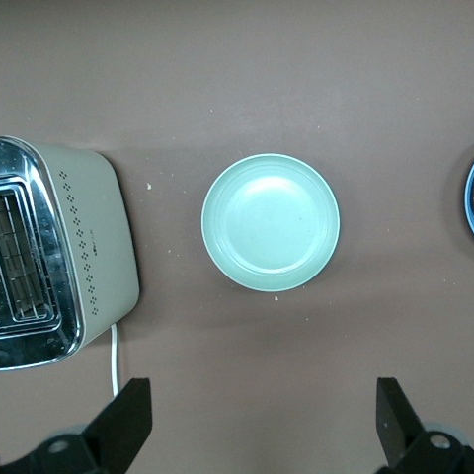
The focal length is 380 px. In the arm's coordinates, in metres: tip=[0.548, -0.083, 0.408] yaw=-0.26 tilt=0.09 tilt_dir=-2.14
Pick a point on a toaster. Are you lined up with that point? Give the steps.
Toaster: pixel (47, 211)
Going straight down, the gripper lands at: (289, 236)
Offset right in the image ≈ -0.243 m
Offset up in the image ≈ 0.058 m
Image right, in the arm's axes = (cos(yaw), sin(yaw)) = (cos(-0.26), sin(-0.26)) = (0.966, -0.257)
Image up, in the arm's axes = (-sin(yaw), cos(yaw)) = (0.257, 0.966)
Move = offset right · image right + offset up · image up = -0.243 · (0.966, -0.257) + 0.058 · (0.257, 0.966) = (-0.220, 0.118) m
New position = tip + move = (0.548, -0.083) + (-0.220, 0.118) = (0.328, 0.035) m
Distance to move = √((-0.220)² + 0.118²) = 0.250 m
Lined up (within 0.02 m)? 0.250 ≥ 0.02, so no
